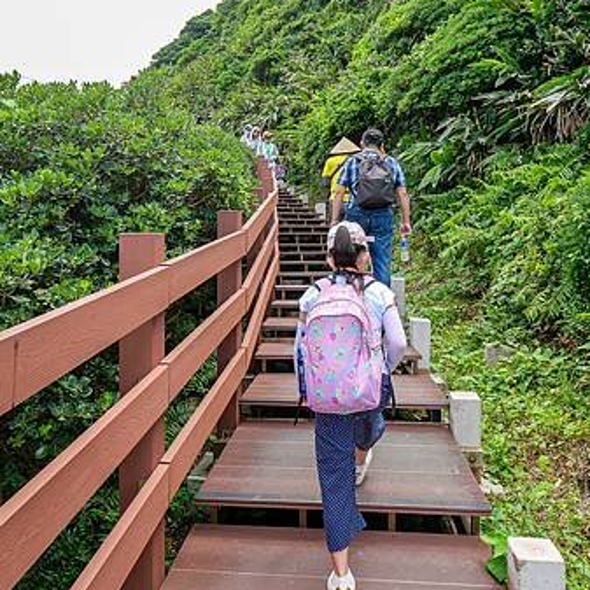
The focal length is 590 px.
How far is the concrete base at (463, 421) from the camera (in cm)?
332.6
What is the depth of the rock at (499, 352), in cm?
448.8
